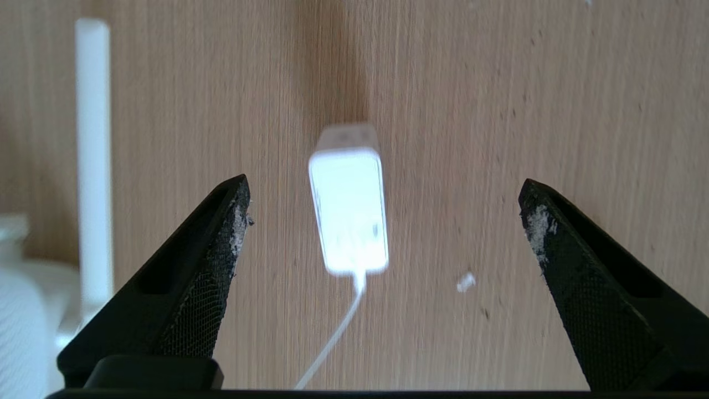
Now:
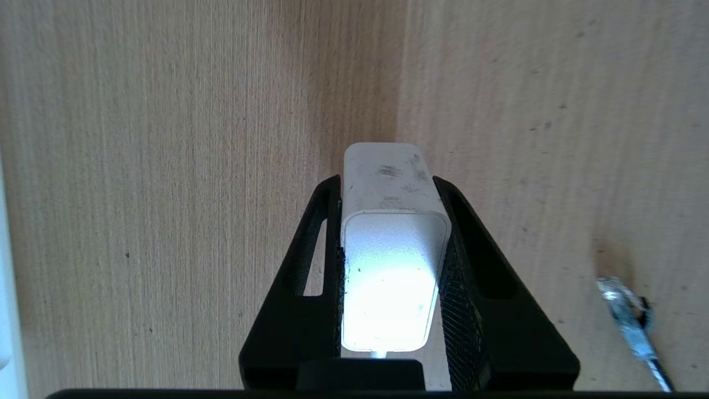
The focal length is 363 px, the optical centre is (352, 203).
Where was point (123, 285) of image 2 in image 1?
hidden
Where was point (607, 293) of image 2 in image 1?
hidden
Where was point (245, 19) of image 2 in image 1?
[278, 47]
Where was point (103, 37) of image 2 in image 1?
[180, 66]
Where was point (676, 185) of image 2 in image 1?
[631, 158]
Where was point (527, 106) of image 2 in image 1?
[495, 98]
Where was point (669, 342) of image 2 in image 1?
hidden
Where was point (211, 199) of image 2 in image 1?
[253, 181]
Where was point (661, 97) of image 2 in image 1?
[606, 86]
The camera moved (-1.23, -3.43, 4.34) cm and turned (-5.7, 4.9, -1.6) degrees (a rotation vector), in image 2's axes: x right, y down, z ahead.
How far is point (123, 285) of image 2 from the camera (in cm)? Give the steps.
Same point in image 1: hidden, so can't triangulate
Estimated depth ≈ 17.2 cm
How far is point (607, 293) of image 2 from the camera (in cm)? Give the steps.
Same point in image 1: hidden, so can't triangulate
Estimated depth ≈ 17.8 cm
